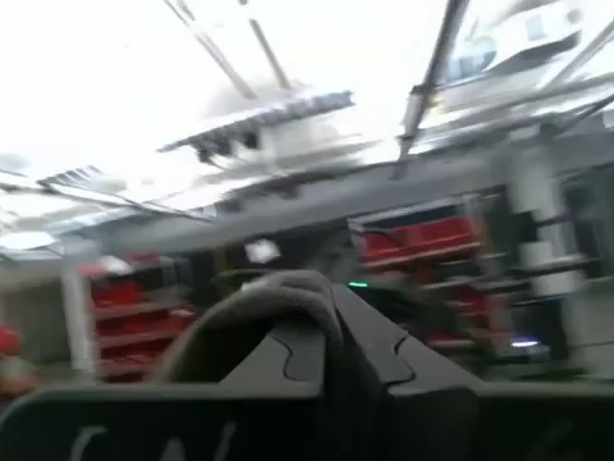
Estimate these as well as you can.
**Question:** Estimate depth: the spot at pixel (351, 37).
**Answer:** 331.1 cm

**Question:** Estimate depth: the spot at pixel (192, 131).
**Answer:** 413.0 cm

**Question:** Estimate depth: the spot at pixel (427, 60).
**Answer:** 253.1 cm

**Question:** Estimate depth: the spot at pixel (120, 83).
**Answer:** 343.4 cm

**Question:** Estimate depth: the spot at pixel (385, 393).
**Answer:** 6.0 cm

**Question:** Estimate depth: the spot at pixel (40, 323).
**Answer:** 523.8 cm

